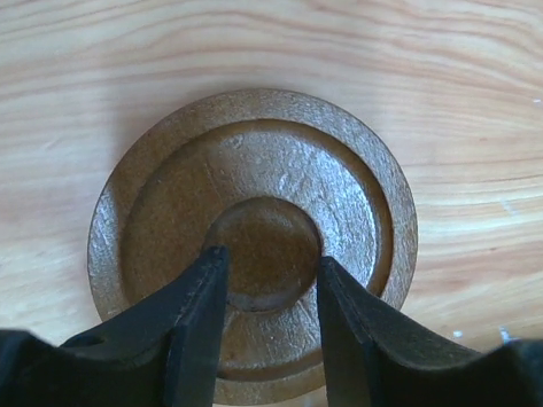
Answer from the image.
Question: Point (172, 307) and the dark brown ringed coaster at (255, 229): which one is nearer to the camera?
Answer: point (172, 307)

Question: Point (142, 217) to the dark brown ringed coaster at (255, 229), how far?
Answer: 3.5 cm

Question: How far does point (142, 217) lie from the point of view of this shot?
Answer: 13.9 cm

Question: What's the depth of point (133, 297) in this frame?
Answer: 14.4 cm

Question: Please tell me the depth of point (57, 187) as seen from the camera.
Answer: 14.0 cm

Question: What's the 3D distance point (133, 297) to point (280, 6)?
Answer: 10.4 cm

